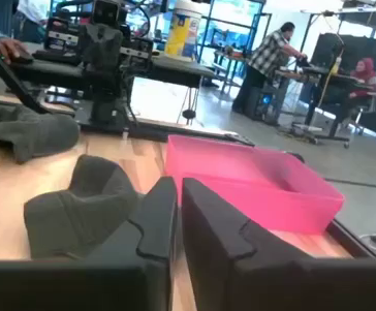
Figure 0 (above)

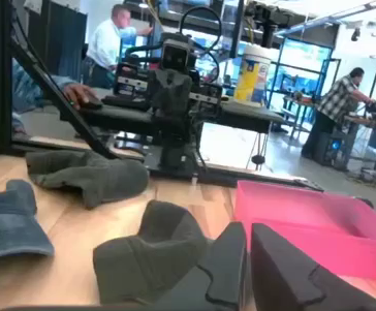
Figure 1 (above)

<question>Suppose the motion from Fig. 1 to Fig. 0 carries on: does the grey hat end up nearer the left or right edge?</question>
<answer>left</answer>
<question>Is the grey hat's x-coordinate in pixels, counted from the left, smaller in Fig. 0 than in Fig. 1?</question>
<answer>yes</answer>
